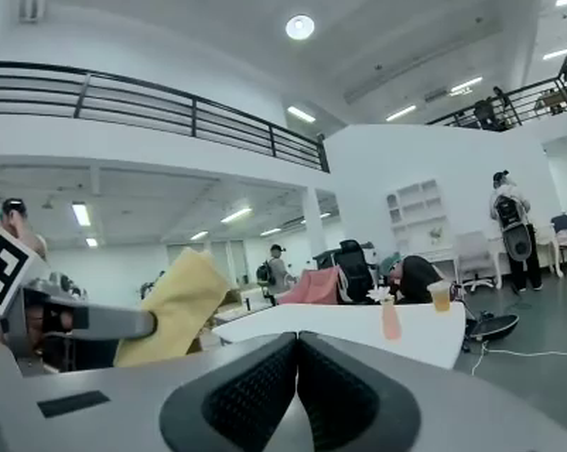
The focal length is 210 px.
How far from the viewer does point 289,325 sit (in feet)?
3.346

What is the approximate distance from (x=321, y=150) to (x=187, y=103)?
2993mm

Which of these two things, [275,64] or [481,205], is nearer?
[481,205]

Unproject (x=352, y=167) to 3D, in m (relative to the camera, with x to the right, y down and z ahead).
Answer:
(1.403, -1.201, 4.084)

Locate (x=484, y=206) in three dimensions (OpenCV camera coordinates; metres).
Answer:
(3.195, -0.300, 2.553)

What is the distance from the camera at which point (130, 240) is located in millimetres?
5392

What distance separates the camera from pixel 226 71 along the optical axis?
353.8 cm

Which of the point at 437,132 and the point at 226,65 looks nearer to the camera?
the point at 437,132

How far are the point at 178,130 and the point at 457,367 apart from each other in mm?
3985

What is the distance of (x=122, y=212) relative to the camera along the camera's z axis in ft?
12.207

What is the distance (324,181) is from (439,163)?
2.191m

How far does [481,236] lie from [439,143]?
1731mm

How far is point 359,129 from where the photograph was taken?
3.962m

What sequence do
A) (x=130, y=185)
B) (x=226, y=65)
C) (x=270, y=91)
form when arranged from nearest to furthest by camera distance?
(x=130, y=185), (x=226, y=65), (x=270, y=91)

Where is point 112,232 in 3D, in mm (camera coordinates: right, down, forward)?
(-4325, 170, 4622)

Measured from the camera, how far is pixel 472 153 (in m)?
2.629

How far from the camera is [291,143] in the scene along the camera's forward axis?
4482mm

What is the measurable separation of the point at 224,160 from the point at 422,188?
319.2 centimetres

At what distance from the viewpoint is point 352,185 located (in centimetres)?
409.4

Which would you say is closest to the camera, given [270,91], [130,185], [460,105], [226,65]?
[130,185]

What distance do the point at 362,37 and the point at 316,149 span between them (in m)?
3.349

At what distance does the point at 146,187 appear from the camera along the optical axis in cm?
307.3

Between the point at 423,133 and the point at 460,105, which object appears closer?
the point at 423,133
